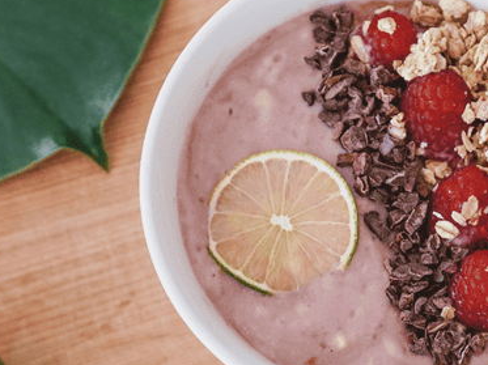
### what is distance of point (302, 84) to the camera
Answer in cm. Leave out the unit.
36.3

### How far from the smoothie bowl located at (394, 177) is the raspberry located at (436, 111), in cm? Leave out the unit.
2.3

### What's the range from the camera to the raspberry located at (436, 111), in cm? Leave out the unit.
33.8

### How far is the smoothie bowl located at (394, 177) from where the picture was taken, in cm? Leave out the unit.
34.6

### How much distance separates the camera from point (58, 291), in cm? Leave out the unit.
38.3

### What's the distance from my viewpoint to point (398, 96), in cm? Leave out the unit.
35.2

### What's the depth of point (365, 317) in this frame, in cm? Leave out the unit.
35.1

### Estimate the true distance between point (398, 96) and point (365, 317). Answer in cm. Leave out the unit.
6.6

